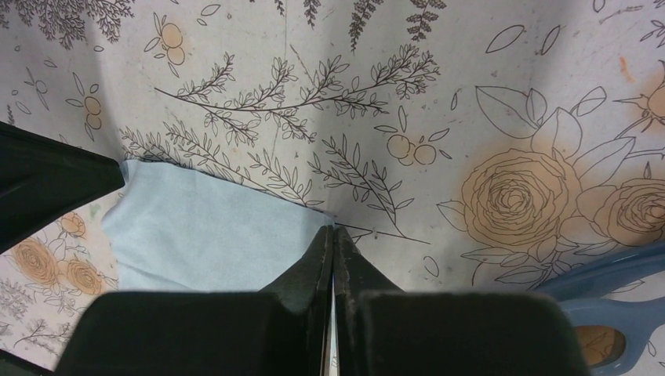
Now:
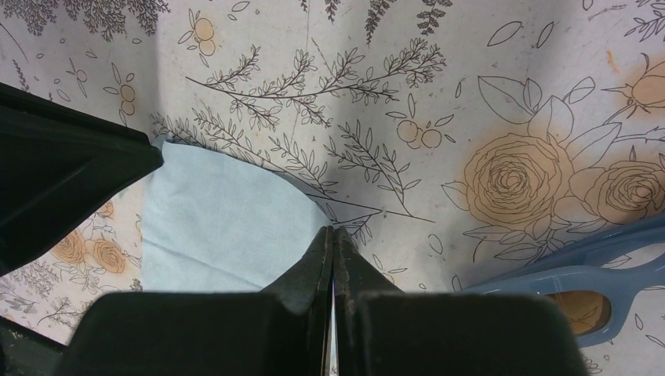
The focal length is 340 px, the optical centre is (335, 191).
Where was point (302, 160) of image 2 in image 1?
[284, 177]
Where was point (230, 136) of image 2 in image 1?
[206, 152]
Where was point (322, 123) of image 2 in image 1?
[305, 138]
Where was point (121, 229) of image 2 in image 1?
[95, 250]
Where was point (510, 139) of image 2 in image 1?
[512, 154]
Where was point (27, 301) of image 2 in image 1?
[1, 323]
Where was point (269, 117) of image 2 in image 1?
[247, 131]
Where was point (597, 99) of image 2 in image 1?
[608, 111]
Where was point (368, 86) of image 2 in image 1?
[355, 98]
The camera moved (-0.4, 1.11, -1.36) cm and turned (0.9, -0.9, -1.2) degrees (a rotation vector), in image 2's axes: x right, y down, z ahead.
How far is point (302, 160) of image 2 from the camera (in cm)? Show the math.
Match in image 1: (284, 177)
Lens distortion: small
Corrected for the turn = (284, 177) rotated by (-0.9, 0.9, 1.2) degrees = (290, 181)
Parallax in y = 181 − 160 = 21 px
Pixels from centre = 181 − 191 = -10 px
Depth = (focal length × move down − pixels from centre × move ahead) ÷ parallax = (340 × 1.11 − (-10) × (-1.36)) ÷ 21 = (377.4 − 13.6) ÷ 21 = 363.8 ÷ 21 = 17.3 cm
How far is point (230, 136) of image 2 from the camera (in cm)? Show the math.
Match in image 1: (206, 152)
Lens distortion: small
Corrected for the turn = (206, 152) rotated by (-0.9, 0.9, 1.2) degrees = (213, 155)
Parallax in y = 155 − 136 = 19 px
Pixels from centre = 155 − 191 = -36 px
Depth = (focal length × move down − pixels from centre × move ahead) ÷ parallax = (340 × 1.11 − (-36) × (-1.36)) ÷ 19 = (377.4 − 48.96) ÷ 19 = 328.44 ÷ 19 = 17.3 cm
